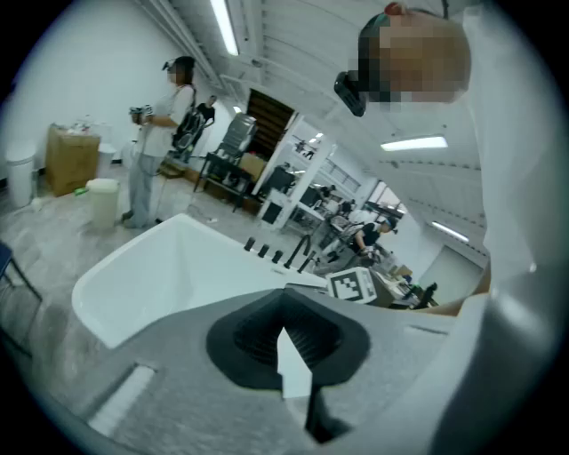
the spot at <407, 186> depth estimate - 102 inches
